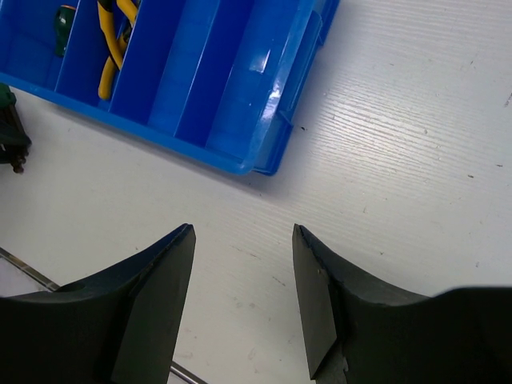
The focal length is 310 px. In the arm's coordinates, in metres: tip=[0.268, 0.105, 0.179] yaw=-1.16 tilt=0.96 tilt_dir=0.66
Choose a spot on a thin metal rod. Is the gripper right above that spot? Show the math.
Thin metal rod: pixel (24, 268)
Where the gripper would land: (308, 219)
Error right in the picture ≈ -0.409 m
Error up in the picture ≈ -0.078 m
Picture right, in the arm's axes = (cos(yaw), sin(yaw)) = (cos(-1.16), sin(-1.16)) = (0.399, -0.917)
Picture up, in the arm's axes = (-sin(yaw), cos(yaw)) = (0.917, 0.399)
Move = error right × picture right + error up × picture up = -0.409 × (0.399, -0.917) + (-0.078) × (0.917, 0.399) = (-0.235, 0.344) m
Goal = tip + move = (0.268, 0.105) + (-0.235, 0.344) = (0.033, 0.449) m
Distance to move = √((-0.235)² + 0.344²) = 0.417 m
Lined up (within 0.02 m)? 0.417 ≥ 0.02, so no
